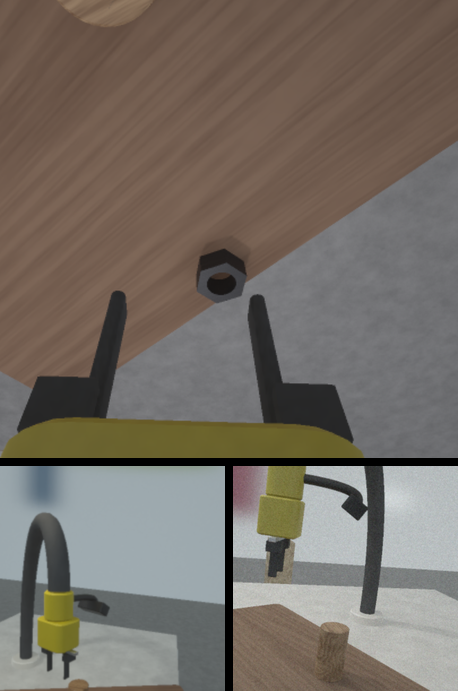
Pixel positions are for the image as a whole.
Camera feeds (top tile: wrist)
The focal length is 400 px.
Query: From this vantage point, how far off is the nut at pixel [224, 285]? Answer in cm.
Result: 35.3 centimetres.
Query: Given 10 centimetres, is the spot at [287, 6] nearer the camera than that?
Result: No.
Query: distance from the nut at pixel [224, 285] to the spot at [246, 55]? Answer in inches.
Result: 7.3 inches.
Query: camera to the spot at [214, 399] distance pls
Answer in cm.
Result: 159.8 centimetres.
